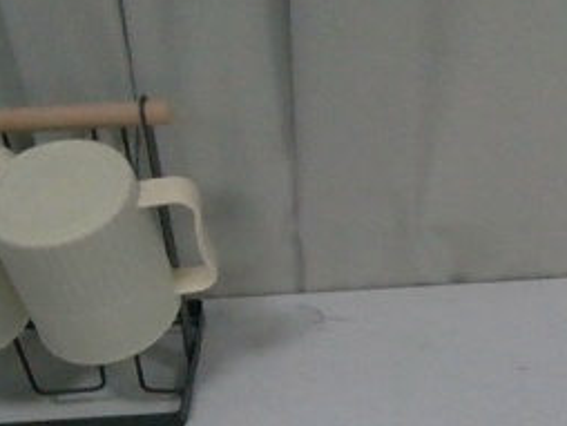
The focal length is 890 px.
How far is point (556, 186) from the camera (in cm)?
61.3
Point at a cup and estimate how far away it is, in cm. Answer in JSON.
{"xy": [68, 219], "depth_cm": 42.2}
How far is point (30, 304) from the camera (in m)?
0.455
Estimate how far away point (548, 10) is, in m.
0.533
